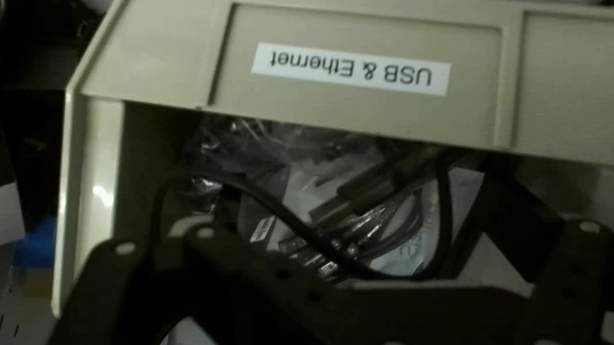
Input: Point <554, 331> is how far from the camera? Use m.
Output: Roughly 0.073 m.
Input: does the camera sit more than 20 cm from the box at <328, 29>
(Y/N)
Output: N.
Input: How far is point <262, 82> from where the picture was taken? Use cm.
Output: Roughly 16.8 cm.
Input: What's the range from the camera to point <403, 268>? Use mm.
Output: Roughly 273 mm.
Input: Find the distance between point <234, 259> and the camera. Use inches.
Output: Roughly 3.8 in.
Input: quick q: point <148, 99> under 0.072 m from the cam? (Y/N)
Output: N.
